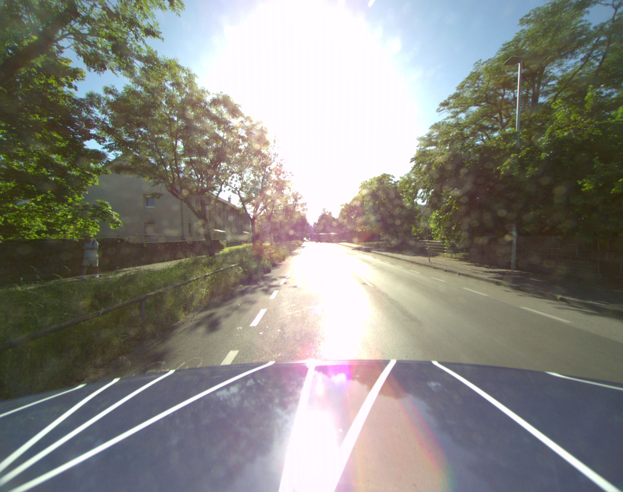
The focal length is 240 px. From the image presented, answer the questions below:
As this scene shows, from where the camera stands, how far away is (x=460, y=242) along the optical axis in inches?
534

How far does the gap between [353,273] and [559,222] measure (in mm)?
7255

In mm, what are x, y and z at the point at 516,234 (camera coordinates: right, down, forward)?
(8424, -464, 9587)

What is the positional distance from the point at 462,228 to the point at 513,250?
2995 mm

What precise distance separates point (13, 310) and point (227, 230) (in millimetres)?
37498

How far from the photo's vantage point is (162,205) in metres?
23.2

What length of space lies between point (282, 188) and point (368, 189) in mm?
14813

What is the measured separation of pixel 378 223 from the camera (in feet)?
92.2

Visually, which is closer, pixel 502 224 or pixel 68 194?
pixel 68 194

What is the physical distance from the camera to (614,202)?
6.01 metres

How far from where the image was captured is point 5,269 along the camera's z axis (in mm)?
7399

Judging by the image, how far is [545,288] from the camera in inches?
287

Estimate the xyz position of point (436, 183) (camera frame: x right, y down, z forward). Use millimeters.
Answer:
(7228, -3602, 13460)

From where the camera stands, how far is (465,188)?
11465mm

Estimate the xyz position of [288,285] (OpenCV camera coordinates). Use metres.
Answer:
(-0.82, 1.42, 8.51)

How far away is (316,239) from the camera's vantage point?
7981cm

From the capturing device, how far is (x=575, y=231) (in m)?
6.84

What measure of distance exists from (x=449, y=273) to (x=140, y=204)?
26510mm

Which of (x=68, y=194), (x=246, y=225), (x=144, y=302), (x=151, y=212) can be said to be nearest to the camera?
(x=144, y=302)

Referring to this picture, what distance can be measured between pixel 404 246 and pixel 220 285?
2348 cm

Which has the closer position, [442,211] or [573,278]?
[573,278]

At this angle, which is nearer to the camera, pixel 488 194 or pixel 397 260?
pixel 488 194

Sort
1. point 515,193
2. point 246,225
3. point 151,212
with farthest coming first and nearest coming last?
1. point 246,225
2. point 151,212
3. point 515,193
